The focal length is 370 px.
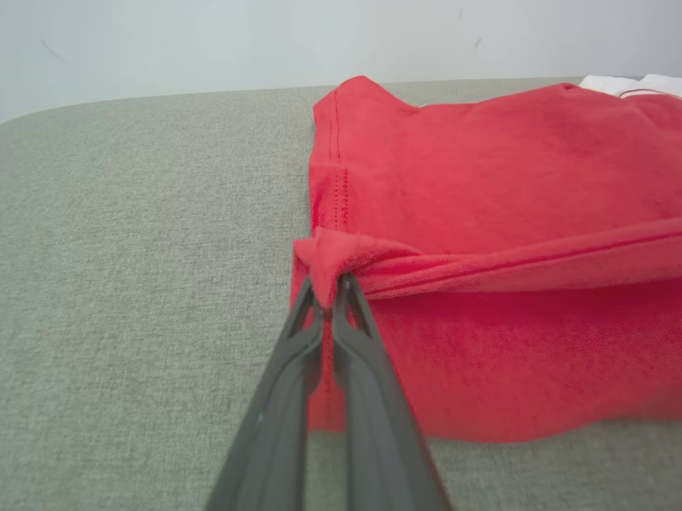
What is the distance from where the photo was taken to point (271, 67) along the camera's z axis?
1.711 feet

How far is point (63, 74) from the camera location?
488mm

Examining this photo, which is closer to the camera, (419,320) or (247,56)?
(419,320)

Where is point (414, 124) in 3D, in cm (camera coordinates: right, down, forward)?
(5.3, -9.5, 26.6)

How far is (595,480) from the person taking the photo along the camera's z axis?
0.111 metres

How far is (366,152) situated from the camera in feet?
0.708

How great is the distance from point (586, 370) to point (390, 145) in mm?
164

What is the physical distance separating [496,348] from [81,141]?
1.050 feet

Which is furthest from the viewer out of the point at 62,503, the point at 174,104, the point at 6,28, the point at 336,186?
the point at 6,28

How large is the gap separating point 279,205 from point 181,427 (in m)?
0.119

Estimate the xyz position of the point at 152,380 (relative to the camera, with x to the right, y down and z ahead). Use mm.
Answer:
(-71, 47, 130)

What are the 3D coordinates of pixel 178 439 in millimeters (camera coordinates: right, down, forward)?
(-56, 63, 117)

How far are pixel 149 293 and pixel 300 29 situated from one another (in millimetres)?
472

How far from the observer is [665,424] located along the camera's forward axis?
124mm

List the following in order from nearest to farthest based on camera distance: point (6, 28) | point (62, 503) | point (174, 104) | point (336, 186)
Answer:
point (62, 503)
point (336, 186)
point (174, 104)
point (6, 28)

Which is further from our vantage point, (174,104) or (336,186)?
(174,104)

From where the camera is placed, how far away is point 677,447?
0.117 meters

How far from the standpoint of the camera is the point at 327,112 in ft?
0.834

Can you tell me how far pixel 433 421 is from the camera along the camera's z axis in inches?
4.85

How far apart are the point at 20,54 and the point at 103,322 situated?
558 millimetres

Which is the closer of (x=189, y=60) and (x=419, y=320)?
(x=419, y=320)

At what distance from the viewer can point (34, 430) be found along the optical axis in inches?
4.61

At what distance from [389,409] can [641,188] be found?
206mm
